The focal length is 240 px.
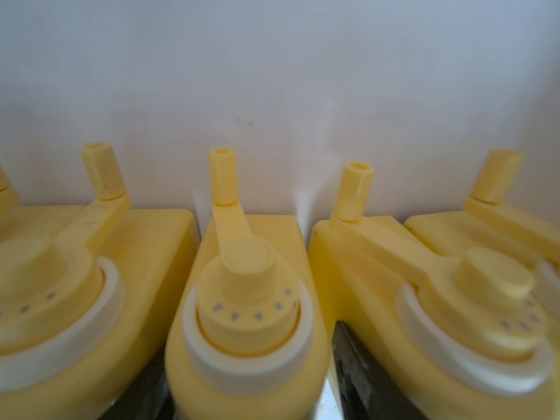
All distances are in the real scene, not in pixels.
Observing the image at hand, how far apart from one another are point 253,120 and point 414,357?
97 mm

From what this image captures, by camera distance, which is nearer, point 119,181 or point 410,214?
point 119,181

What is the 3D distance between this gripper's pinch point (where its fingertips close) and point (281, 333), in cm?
4.2

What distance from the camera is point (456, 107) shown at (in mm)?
111

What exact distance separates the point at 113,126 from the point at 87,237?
5.1cm

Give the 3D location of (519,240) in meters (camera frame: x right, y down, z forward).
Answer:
(0.096, 0.011, 0.102)

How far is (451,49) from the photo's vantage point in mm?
99

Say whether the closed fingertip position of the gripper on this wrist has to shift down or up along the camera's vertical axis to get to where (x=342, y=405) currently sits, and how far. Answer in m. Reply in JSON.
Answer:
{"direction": "down", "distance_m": 0.019}

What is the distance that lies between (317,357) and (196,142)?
0.303 feet

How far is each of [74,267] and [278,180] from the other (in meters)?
0.086

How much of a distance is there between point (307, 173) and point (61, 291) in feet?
0.329

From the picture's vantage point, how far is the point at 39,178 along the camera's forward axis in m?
0.107

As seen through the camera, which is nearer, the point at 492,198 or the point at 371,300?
the point at 371,300

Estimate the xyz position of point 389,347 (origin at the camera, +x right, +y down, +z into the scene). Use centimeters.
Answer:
(3.1, 3.7, 7.1)

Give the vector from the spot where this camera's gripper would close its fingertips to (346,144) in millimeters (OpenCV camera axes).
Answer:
(38, -78, 18)

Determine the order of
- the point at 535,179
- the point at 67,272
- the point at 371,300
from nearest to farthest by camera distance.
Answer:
the point at 67,272 < the point at 371,300 < the point at 535,179

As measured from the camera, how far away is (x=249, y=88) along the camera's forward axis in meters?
0.098

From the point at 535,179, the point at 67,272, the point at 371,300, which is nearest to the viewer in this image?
the point at 67,272

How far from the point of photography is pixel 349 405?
85 mm

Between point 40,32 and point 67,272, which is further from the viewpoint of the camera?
point 40,32

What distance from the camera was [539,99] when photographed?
11.2 centimetres

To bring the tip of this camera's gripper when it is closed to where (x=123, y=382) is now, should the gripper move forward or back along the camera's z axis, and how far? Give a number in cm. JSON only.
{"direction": "back", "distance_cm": 3.5}

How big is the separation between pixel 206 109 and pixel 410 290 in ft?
0.329

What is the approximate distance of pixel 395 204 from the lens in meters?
0.133

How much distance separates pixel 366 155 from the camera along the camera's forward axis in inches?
4.66

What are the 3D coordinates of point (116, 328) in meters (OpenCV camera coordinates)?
(-0.046, 0.031, 0.064)

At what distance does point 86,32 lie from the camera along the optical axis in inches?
3.26
